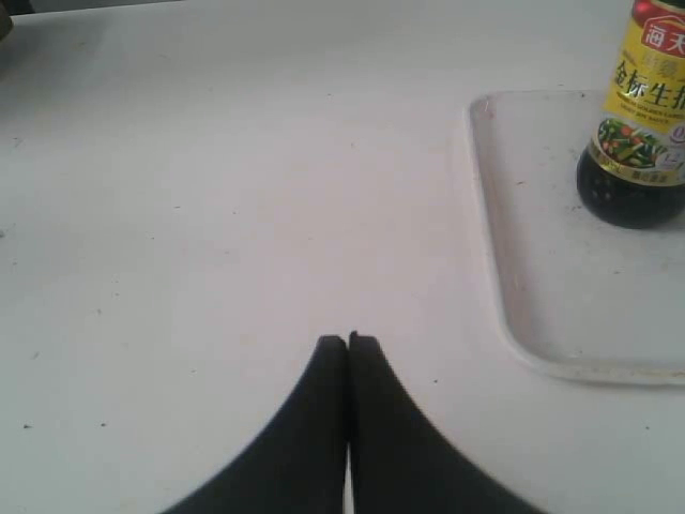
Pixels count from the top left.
Where in the image can you see the tray? If something is missing from the image, reply skip. 535,312
Kindly provide the distance between the point at 150,34 and the point at 72,440. [centimeters] No need to be exact. Write numbers in words. forty-six centimetres
